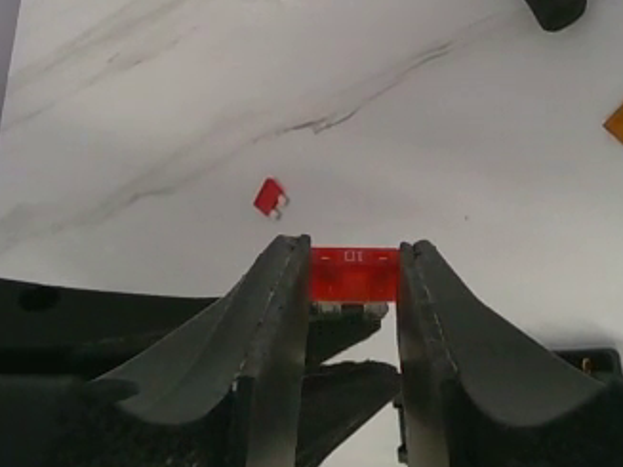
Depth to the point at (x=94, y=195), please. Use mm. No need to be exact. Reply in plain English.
It's roughly 561 mm from the lens.
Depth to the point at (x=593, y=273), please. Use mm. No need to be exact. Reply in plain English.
It's roughly 297 mm from the lens.
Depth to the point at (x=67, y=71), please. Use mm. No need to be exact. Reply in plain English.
It's roughly 593 mm from the lens.
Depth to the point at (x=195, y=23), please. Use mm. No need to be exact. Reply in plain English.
It's roughly 479 mm from the lens.
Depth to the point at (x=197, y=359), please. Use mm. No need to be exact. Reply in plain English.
It's roughly 88 mm from the lens.
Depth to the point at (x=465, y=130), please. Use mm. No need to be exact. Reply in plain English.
It's roughly 338 mm from the lens.
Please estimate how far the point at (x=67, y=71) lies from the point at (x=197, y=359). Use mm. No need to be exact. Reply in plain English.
I'd say 554 mm.
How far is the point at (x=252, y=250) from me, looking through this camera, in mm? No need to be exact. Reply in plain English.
About 439 mm.
